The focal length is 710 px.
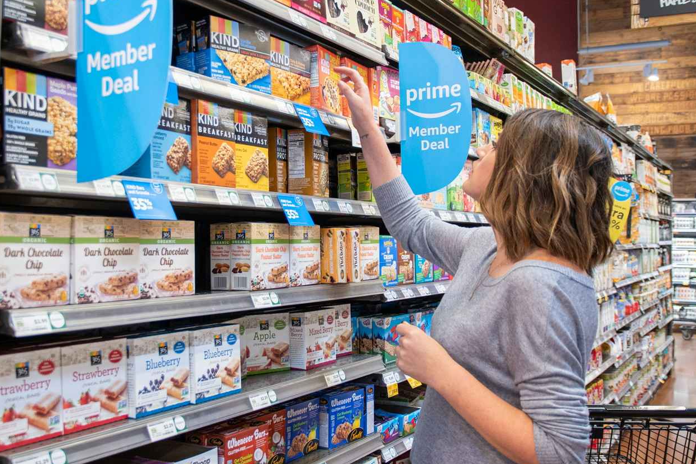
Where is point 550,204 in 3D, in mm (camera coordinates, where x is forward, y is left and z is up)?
(1542, -431, 59)

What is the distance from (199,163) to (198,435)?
2.84ft

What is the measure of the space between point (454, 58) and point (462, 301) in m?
1.37

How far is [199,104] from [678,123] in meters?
11.8

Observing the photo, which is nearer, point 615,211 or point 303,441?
point 303,441

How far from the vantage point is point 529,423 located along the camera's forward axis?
1439mm

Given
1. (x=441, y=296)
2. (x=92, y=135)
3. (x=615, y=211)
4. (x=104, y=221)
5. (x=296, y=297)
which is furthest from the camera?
(x=615, y=211)

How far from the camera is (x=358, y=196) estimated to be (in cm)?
305

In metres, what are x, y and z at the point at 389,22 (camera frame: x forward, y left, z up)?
(3.10, -0.18, 0.92)

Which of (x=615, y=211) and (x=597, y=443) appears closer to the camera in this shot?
(x=597, y=443)

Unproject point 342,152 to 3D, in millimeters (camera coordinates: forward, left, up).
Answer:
(3234, 25, 361)

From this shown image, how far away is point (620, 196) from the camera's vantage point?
5.34m

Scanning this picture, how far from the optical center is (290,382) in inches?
94.5

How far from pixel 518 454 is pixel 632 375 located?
20.8 feet

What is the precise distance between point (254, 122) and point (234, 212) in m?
0.48

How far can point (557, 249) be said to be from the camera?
1.52 metres

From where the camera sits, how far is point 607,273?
630 cm

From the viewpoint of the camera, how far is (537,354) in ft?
4.68

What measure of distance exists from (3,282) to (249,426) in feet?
3.43

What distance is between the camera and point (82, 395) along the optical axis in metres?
1.78

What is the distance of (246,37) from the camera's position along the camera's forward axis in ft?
7.53

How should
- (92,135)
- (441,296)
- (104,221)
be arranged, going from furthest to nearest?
(441,296)
(104,221)
(92,135)

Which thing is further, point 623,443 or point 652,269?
point 652,269
